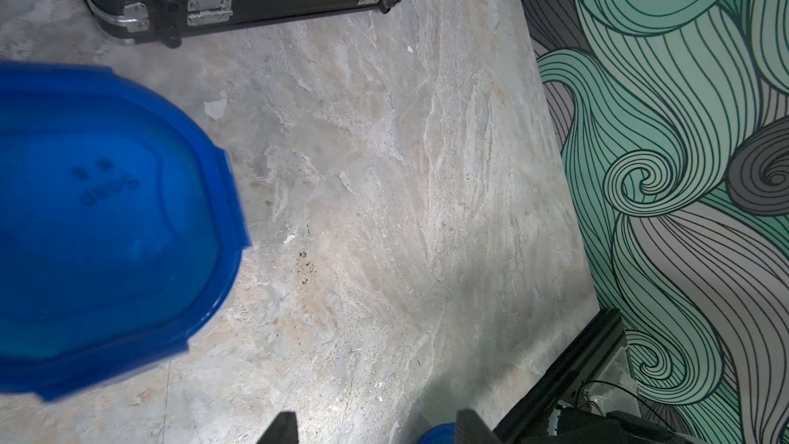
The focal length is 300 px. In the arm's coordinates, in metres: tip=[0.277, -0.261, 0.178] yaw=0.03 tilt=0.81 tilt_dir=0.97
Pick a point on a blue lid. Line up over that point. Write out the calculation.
Blue lid: at (104, 238)
Spot straight below the gripper: (263, 352)
Gap right in the image: about -0.076 m
Gap up in the image: about 0.052 m
Image right, in the arm's axes = (cos(yaw), sin(yaw)) = (cos(0.03), sin(0.03)) = (1.000, 0.030)
Image up, in the arm's axes = (-sin(yaw), cos(yaw)) = (-0.030, 1.000)
Move = gap right * image right + gap up * image up = -0.076 * (1.000, 0.030) + 0.052 * (-0.030, 1.000) = (-0.078, 0.050) m
New position = tip + move = (0.277, -0.261) + (-0.078, 0.050) = (0.199, -0.211) m
Distance to move = sqrt((-0.078)^2 + 0.050^2) = 0.093 m
Lined up to begin with (within 0.02 m)? 0.093 >= 0.02, so no
